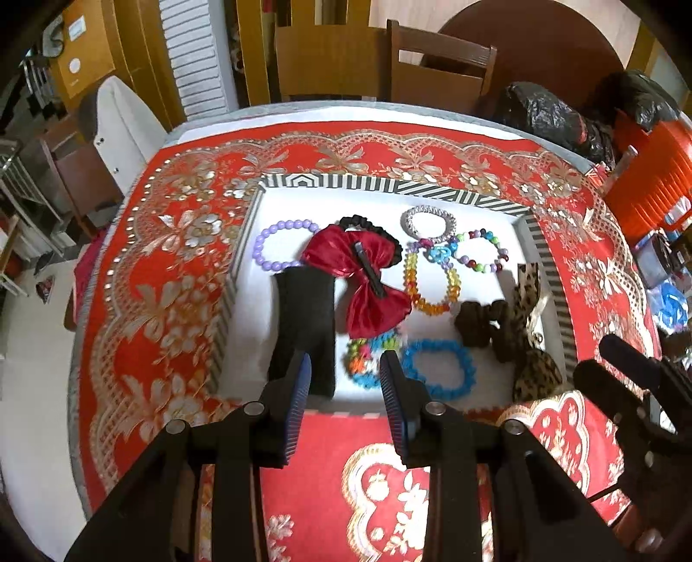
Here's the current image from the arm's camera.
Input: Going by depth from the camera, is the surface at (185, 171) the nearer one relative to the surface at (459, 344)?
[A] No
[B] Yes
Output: A
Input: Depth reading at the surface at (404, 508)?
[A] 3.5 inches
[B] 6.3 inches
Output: B
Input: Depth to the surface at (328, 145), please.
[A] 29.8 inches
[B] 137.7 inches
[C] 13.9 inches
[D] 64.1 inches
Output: C
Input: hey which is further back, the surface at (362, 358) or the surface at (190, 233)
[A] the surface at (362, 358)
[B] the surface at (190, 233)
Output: B
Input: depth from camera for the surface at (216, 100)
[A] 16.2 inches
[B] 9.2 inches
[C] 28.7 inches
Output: C
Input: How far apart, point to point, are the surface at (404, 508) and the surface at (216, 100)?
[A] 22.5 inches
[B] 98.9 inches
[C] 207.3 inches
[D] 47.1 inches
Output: D
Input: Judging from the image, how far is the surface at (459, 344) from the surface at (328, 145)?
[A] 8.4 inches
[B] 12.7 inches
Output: B
